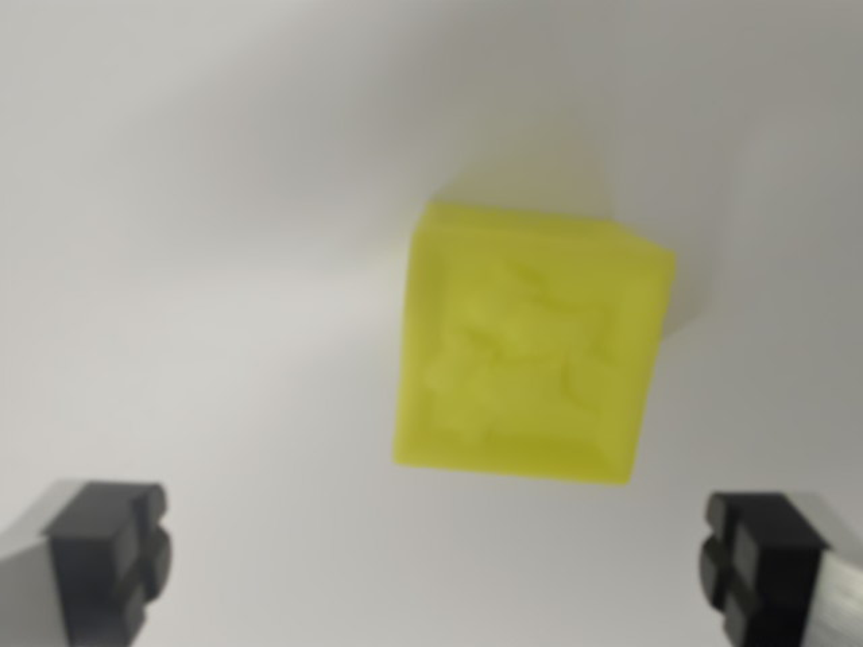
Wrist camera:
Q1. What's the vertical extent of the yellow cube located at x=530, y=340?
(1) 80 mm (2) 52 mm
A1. (2) 52 mm

